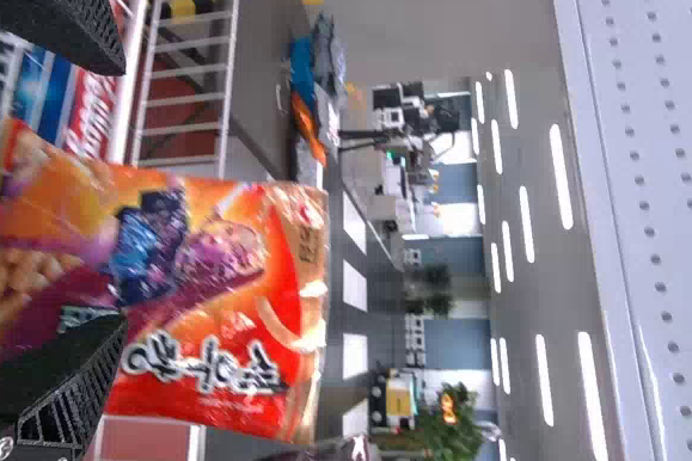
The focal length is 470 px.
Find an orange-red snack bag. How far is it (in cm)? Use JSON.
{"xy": [212, 264], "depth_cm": 28.4}
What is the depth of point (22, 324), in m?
0.247
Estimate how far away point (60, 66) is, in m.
0.354
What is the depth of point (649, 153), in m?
0.285
